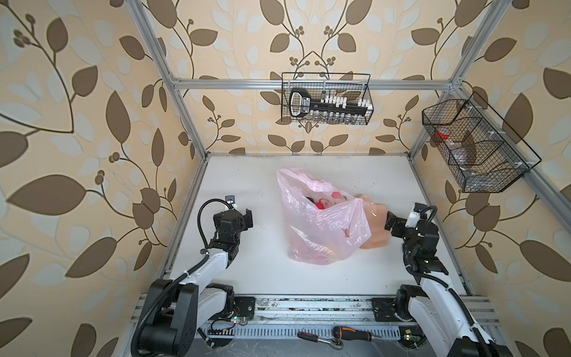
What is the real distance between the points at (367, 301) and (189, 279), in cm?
61.7
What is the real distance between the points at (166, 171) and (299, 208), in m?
0.622
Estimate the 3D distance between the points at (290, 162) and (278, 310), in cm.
71.2
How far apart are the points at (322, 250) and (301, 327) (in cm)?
25.5
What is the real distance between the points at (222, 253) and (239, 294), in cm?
28.0
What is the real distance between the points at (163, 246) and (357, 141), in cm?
105.5
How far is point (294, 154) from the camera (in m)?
1.266
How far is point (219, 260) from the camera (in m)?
0.579
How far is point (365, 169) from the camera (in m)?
1.211
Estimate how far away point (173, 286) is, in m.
0.435
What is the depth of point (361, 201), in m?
0.723
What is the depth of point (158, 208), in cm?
88.9
